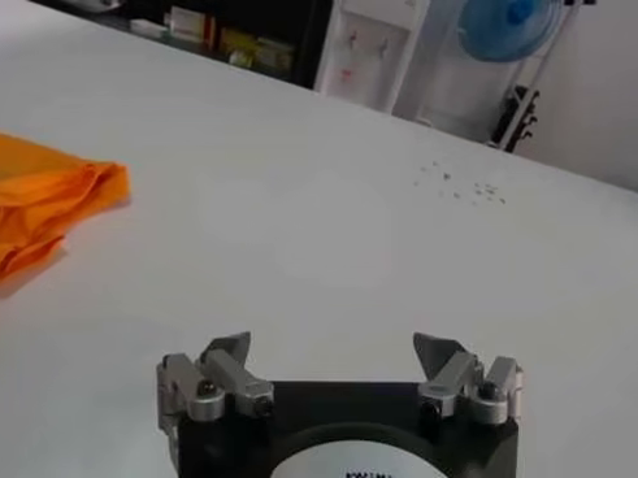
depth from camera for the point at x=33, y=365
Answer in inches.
8.8 in.
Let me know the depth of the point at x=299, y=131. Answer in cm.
52.7 cm.
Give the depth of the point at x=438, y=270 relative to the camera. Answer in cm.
37.7 cm.
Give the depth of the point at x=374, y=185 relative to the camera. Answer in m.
0.468 m.
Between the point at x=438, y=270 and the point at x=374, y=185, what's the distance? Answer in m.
0.133 m.
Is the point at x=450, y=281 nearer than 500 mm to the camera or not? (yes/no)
Yes.
